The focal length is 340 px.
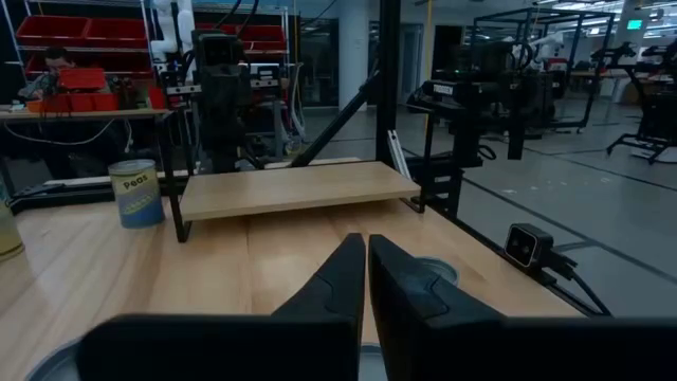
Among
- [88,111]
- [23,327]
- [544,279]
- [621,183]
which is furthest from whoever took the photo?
[621,183]

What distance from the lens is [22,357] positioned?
0.31 metres

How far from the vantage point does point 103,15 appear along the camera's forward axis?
356.1 cm

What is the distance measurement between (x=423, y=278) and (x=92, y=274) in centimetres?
49.6

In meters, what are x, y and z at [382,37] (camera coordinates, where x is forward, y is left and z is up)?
(0.723, -0.088, 0.331)

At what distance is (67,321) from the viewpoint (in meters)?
0.35

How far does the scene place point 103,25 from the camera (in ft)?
11.73

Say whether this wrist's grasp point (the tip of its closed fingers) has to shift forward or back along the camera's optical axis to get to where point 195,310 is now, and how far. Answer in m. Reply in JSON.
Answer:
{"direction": "forward", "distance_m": 0.261}

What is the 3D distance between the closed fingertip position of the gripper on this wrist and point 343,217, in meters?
0.49

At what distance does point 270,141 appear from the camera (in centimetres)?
335.2

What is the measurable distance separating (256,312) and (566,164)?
4614 mm

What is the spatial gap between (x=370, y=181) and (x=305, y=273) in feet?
0.85

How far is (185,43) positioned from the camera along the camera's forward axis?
2303 mm

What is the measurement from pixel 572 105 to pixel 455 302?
5.99m

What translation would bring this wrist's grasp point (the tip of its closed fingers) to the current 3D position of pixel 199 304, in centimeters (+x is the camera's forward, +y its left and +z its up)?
(27.0, 16.7, -10.4)

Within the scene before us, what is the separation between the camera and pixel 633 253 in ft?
7.14

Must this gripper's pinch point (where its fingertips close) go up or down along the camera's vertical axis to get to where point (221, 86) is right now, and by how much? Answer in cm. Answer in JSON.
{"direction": "up", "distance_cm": 17.6}

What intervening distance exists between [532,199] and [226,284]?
3213 millimetres

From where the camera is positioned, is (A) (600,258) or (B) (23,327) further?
(A) (600,258)

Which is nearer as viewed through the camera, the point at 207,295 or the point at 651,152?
the point at 207,295

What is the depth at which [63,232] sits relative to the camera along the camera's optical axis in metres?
0.54

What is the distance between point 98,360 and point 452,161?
907 millimetres

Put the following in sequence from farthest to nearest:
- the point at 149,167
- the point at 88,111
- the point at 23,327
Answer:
the point at 88,111
the point at 149,167
the point at 23,327

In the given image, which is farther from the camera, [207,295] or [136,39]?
[136,39]

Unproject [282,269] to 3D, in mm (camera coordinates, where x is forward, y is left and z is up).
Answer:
(446, 75, -98)

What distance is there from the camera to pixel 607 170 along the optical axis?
12.506 ft

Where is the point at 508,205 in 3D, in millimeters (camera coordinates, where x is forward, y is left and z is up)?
(2940, -1445, -104)
